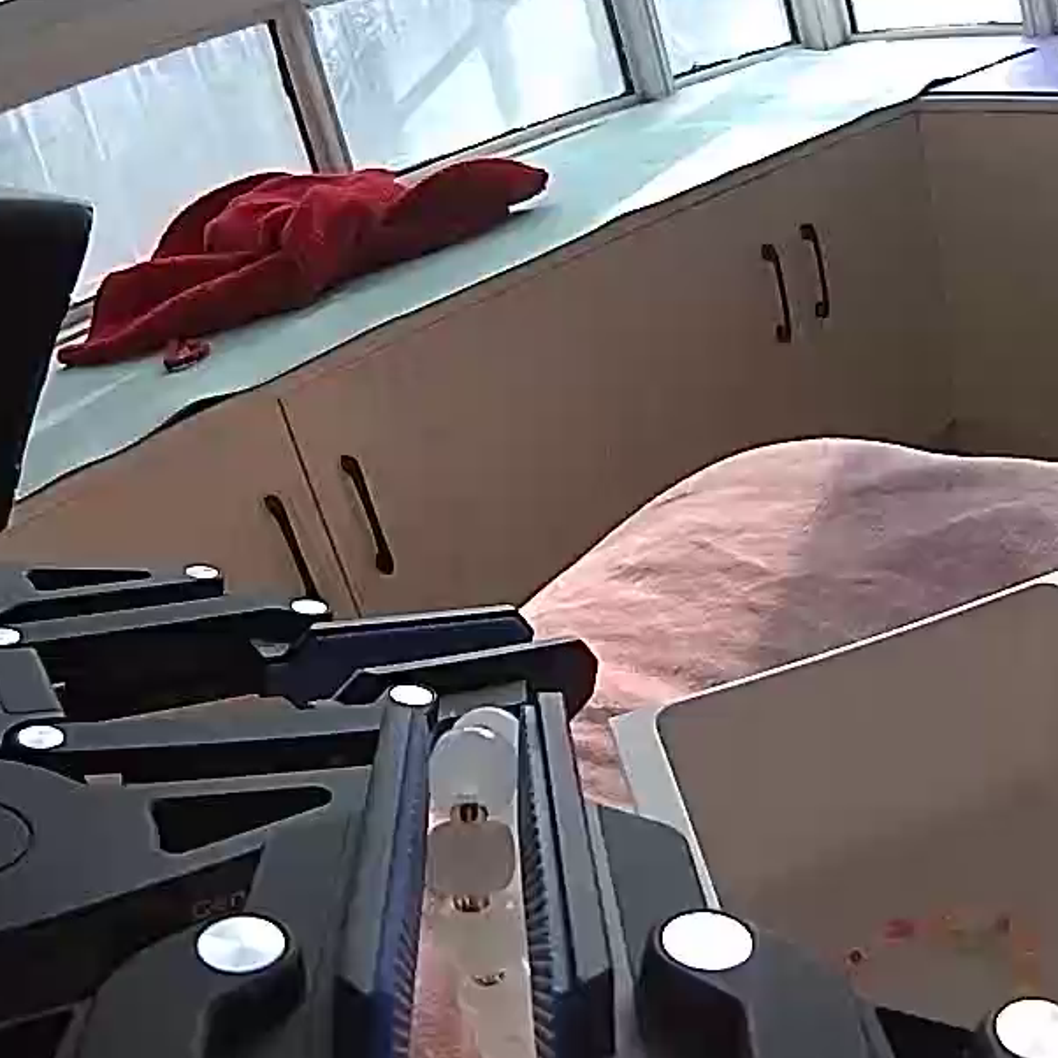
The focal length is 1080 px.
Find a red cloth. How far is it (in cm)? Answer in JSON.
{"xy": [268, 243], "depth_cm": 124.9}
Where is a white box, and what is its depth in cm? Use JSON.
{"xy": [1020, 760], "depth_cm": 37.9}
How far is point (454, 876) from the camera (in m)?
0.12
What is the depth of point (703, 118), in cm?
160.8
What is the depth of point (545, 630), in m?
0.60
